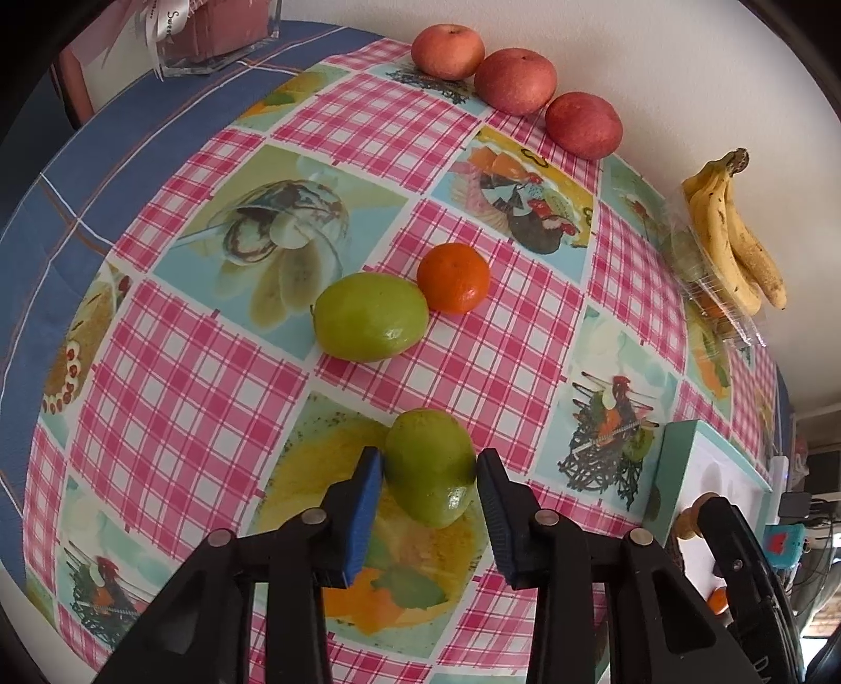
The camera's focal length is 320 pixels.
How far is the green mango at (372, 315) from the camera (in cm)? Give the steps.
Actual size ≈ 4.8 cm
Endpoints: (314, 326), (427, 306)
Apparent size = sqrt((427 - 314)^2 + (326 - 306)^2) = 115 px
Depth = focal length * actual size / apparent size = 320 * 4.8 / 115 = 13.4 cm
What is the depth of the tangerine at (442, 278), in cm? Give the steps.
Actual size ≈ 3.5 cm
Endpoints: (417, 278), (490, 278)
Apparent size = 490 - 417 = 73 px
Depth = focal length * actual size / apparent size = 320 * 3.5 / 73 = 15.3 cm
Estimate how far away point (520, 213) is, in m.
0.191
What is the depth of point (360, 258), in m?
0.161
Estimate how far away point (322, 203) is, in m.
0.161
